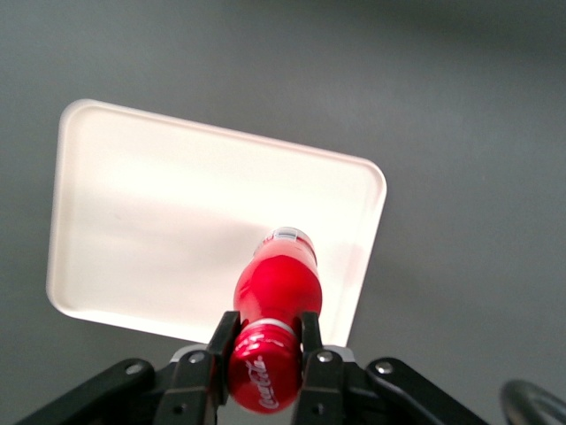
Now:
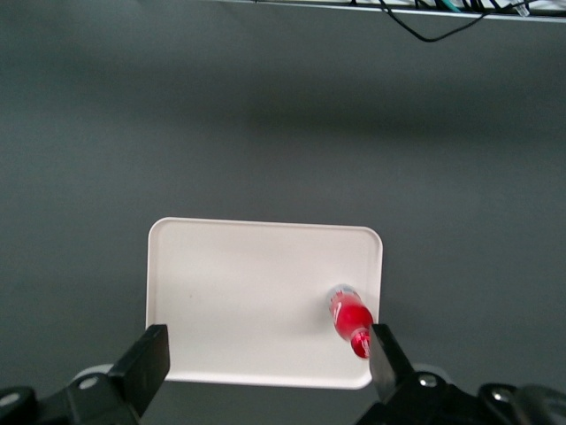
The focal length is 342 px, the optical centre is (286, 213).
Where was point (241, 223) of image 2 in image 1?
[199, 127]
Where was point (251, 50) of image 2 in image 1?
out of view
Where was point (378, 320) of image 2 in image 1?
[360, 283]
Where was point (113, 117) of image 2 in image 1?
out of view
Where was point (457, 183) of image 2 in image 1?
[504, 122]
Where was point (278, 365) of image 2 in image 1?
hidden
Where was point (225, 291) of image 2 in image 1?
[165, 217]
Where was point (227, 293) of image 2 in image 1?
[168, 220]
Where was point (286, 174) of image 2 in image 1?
[271, 66]
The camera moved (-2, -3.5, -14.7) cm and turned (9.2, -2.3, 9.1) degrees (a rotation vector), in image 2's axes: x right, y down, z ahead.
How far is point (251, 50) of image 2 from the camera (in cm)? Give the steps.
Same point in image 1: out of view, so can't triangulate
Estimated depth ≈ 53.6 cm
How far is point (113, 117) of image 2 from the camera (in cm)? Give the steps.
Same point in image 1: out of view, so can't triangulate
Estimated depth ≈ 53.8 cm
